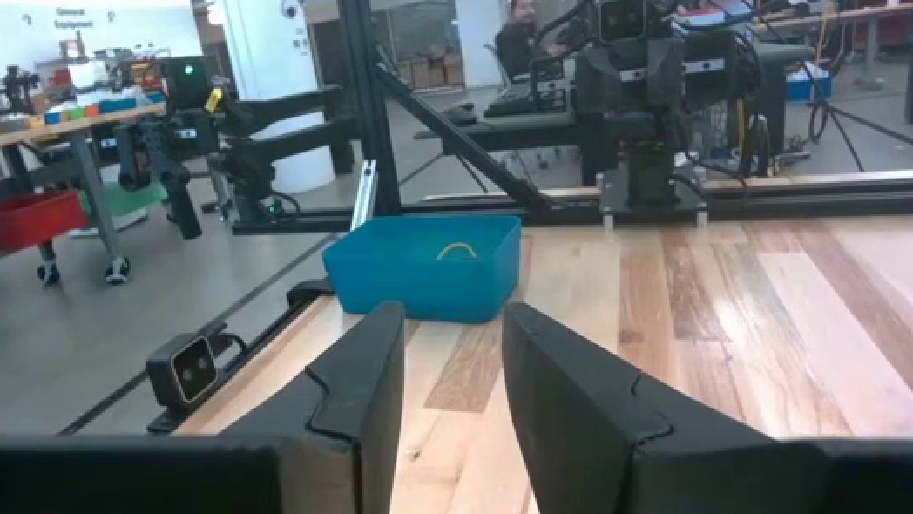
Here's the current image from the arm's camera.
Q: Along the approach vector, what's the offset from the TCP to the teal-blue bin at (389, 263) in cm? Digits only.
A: 39.0
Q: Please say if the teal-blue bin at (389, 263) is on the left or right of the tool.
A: left
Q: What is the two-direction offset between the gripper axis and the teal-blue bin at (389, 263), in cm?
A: left by 2.4; down by 16.6
